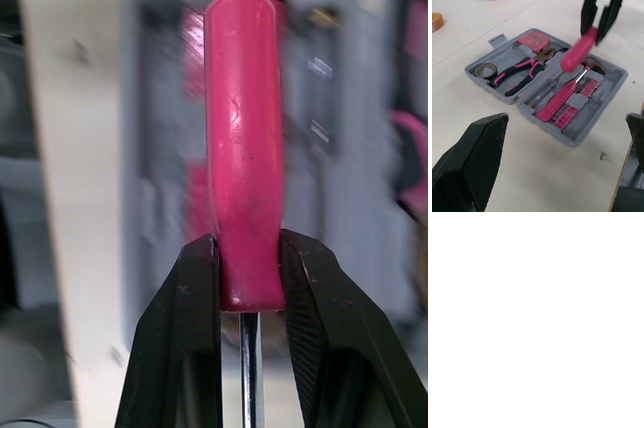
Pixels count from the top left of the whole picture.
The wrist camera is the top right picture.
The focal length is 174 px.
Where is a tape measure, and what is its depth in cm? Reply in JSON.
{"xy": [531, 42], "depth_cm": 37.3}
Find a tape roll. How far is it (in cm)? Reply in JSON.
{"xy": [483, 70], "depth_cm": 32.6}
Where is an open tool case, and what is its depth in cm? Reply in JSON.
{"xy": [587, 123], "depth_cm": 27.3}
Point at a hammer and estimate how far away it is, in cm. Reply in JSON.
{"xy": [563, 94], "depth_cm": 29.2}
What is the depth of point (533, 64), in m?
0.341
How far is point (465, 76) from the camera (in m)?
0.323
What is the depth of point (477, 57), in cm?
36.0
